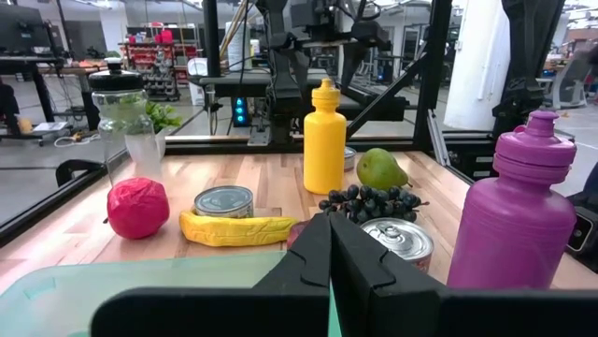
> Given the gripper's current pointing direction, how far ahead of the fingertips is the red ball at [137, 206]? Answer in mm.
244 mm
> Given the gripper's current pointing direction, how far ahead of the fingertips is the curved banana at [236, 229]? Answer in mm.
239 mm
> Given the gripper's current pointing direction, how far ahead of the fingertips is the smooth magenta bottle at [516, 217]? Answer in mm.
94 mm
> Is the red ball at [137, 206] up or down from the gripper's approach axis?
down
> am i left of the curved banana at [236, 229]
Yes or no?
no
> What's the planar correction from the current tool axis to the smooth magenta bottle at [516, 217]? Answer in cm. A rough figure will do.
right 14 cm, then down 5 cm
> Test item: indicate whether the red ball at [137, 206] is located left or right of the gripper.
left
